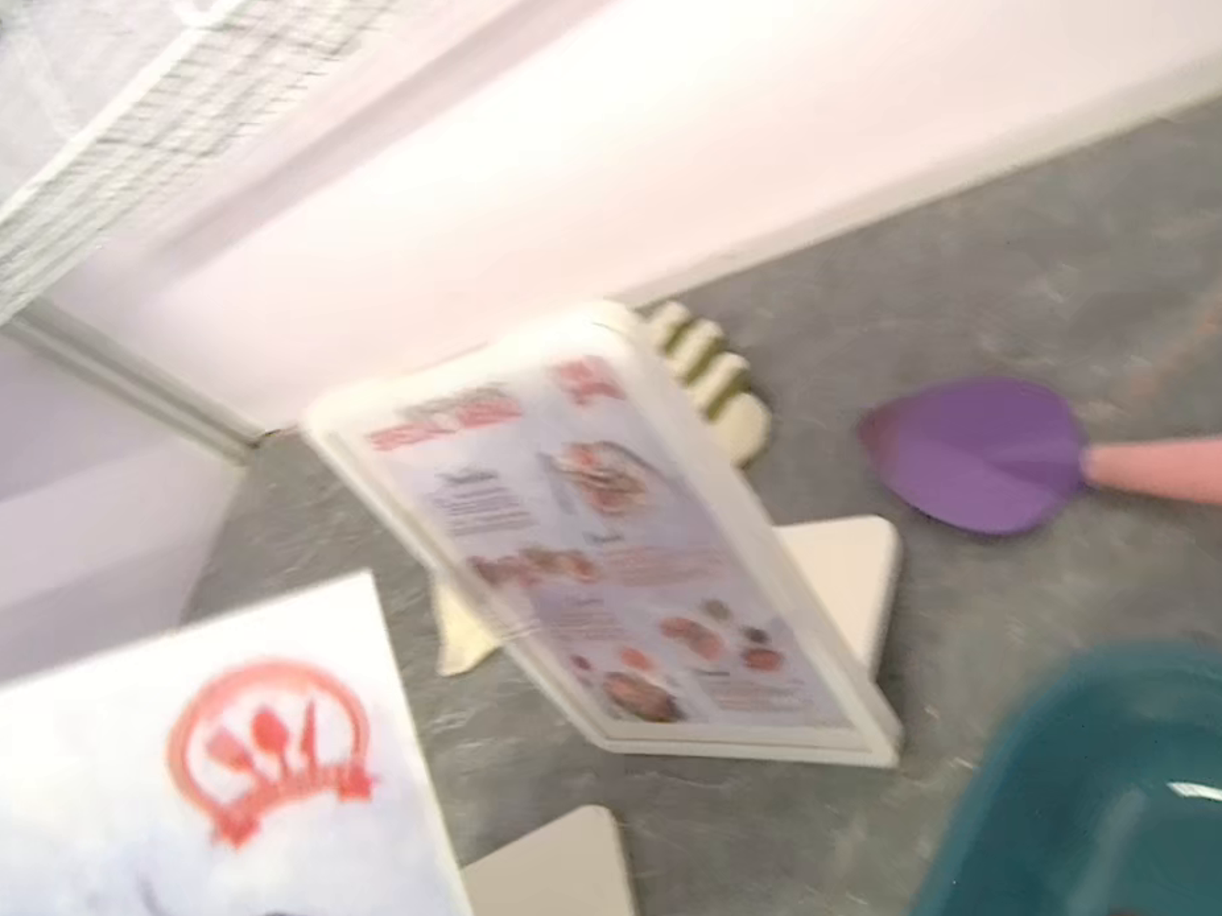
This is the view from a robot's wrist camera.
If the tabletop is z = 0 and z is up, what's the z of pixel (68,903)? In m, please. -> Its height is 0.275 m.
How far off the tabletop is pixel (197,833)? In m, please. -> Its height is 0.266 m.
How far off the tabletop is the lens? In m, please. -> The camera is at 0.342 m.
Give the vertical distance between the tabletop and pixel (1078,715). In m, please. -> Its height is 0.048 m.
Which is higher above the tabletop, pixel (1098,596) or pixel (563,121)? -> Pixel (563,121) is higher.
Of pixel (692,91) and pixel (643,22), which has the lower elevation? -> It's pixel (692,91).
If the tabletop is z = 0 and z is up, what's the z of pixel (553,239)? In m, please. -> Its height is 0.058 m.
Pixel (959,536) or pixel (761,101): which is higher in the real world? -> Pixel (761,101) is higher.
